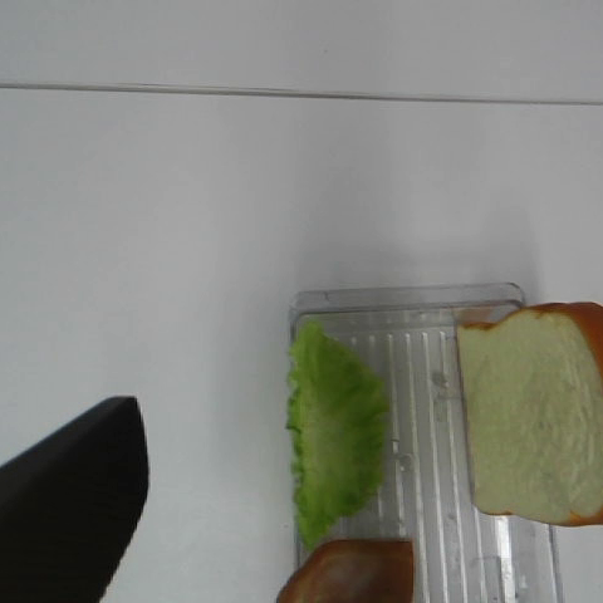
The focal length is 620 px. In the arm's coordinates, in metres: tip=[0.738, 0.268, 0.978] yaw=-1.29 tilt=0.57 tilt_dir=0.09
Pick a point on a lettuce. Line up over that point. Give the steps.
Lettuce: pixel (338, 402)
Where the gripper would land: (315, 407)
Offset right in the picture ≈ 0.013 m
Offset up in the picture ≈ 0.002 m
Picture right, in the arm's axes = (cos(yaw), sin(yaw)) = (cos(-1.29), sin(-1.29)) = (0.277, -0.961)
Picture up, in the arm's axes = (-sin(yaw), cos(yaw)) = (0.961, 0.277)
Move = offset right × picture right + offset up × picture up = 0.013 × (0.277, -0.961) + 0.002 × (0.961, 0.277) = (0.006, -0.012) m
New position = tip + move = (0.738, 0.268) + (0.006, -0.012) = (0.744, 0.256) m
Length of the move = √(0.006² + (-0.012)²) = 0.013 m
Lined up already (within 0.02 m)? 0.013 < 0.02, so yes
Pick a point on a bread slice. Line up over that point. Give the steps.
Bread slice: pixel (545, 371)
Where the gripper would land: (315, 407)
Offset right in the picture ≈ 0.100 m
Offset up in the picture ≈ 0.019 m
Picture right, in the arm's axes = (cos(yaw), sin(yaw)) = (cos(-1.29), sin(-1.29)) = (0.277, -0.961)
Picture up, in the arm's axes = (-sin(yaw), cos(yaw)) = (0.961, 0.277)
Move = offset right × picture right + offset up × picture up = 0.100 × (0.277, -0.961) + 0.019 × (0.961, 0.277) = (0.046, -0.091) m
New position = tip + move = (0.738, 0.268) + (0.046, -0.091) = (0.784, 0.177) m
Length of the move = √(0.046² + (-0.091)²) = 0.102 m
Lined up already (within 0.02 m)? 0.102 ≥ 0.02, so no
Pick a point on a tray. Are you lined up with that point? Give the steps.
Tray: pixel (478, 558)
Where the gripper would land: (315, 407)
Offset right in the picture ≈ 0.096 m
Offset up in the picture ≈ -0.084 m
Picture right, in the arm's axes = (cos(yaw), sin(yaw)) = (cos(-1.29), sin(-1.29)) = (0.277, -0.961)
Picture up, in the arm's axes = (-sin(yaw), cos(yaw)) = (0.961, 0.277)
Move = offset right × picture right + offset up × picture up = 0.096 × (0.277, -0.961) + (-0.084) × (0.961, 0.277) = (-0.054, -0.116) m
New position = tip + move = (0.738, 0.268) + (-0.054, -0.116) = (0.684, 0.152) m
Length of the move = √((-0.054)² + (-0.116)²) = 0.128 m
Lined up (within 0.02 m)? 0.128 ≥ 0.02, so no
